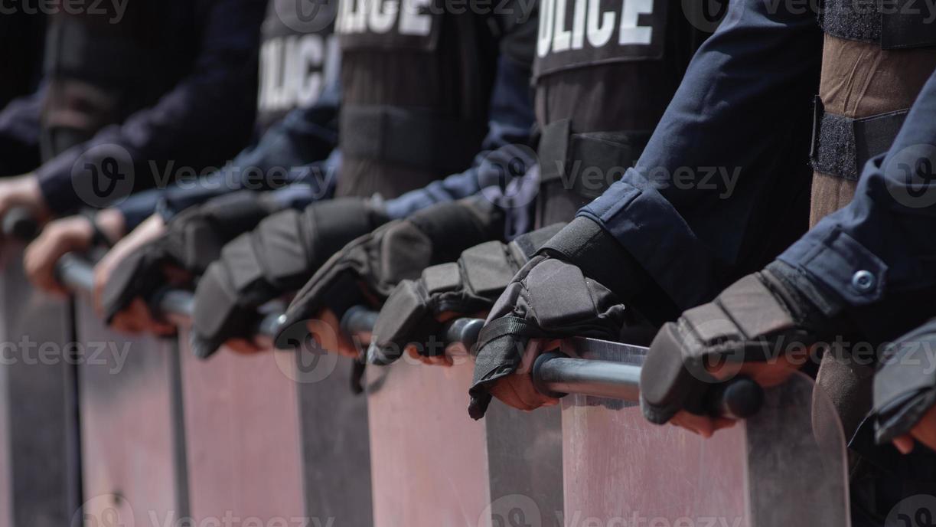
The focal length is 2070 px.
1. How wide is the black belt strap at pixel <407, 137> where the fingers would close on it in metres? Just the number.
0.05
2. Which is at less depth: the cuff of uniform sleeve at pixel <655, 238> or the navy blue uniform sleeve at pixel <498, 136>?
cuff of uniform sleeve
3. What distance is the black belt strap at pixel <407, 137> from the camera at in metres? Just the number.
1.99
4. How far does the black belt strap at pixel <407, 137> sit from the cuff of uniform sleeve at pixel <655, 238> in metres? Just the number.
0.58
